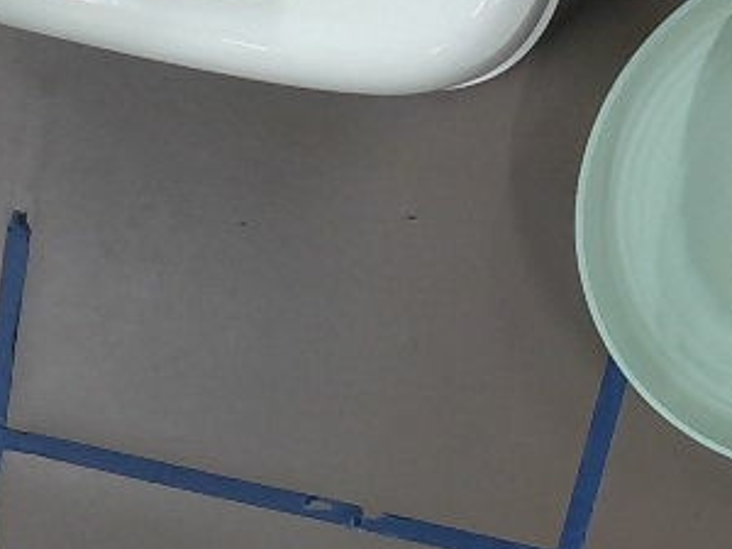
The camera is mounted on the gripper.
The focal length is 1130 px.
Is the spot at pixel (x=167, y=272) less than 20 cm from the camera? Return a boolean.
false
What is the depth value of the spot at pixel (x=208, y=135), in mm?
450
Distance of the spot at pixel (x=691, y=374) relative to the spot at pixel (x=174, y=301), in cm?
20.8
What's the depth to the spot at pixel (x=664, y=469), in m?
0.447
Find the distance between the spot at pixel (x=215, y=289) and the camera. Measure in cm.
46.2
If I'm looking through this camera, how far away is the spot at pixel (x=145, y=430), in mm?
480
